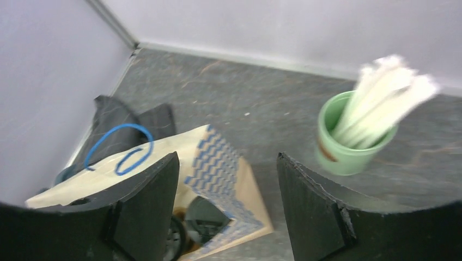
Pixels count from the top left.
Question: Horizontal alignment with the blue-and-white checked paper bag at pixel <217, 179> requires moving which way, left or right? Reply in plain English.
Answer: To center on the blue-and-white checked paper bag at pixel <217, 179>, the arm must translate left.

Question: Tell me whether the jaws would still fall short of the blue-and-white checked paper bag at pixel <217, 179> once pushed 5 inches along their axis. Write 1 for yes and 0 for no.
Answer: 0

